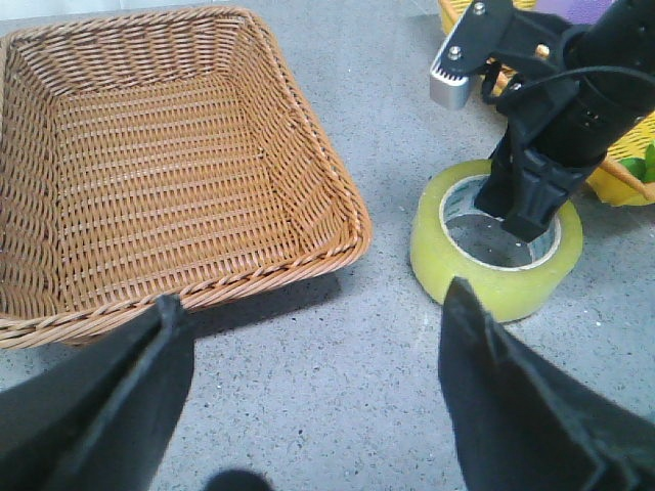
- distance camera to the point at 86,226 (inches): 15
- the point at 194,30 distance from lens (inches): 20
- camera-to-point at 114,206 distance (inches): 16
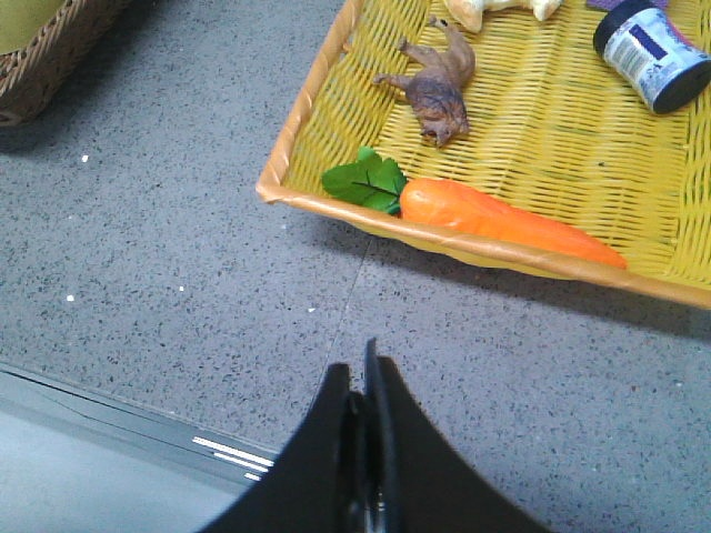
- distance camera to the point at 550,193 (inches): 15
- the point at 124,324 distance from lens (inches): 14
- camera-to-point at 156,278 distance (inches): 14
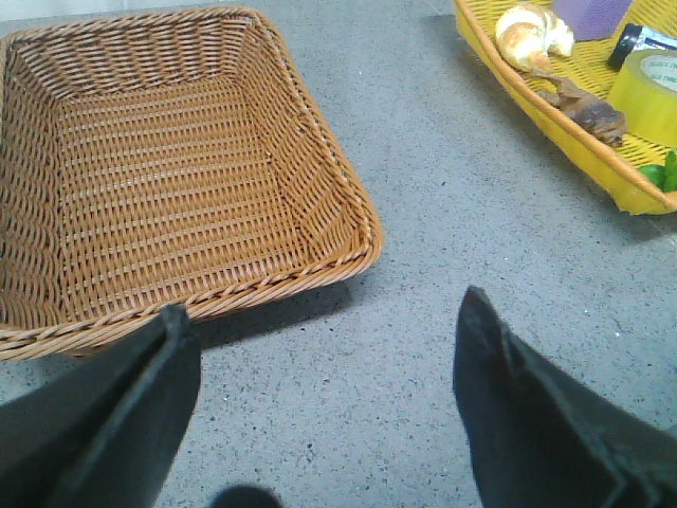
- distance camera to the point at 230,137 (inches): 18
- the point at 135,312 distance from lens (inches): 11
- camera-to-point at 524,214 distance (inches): 17
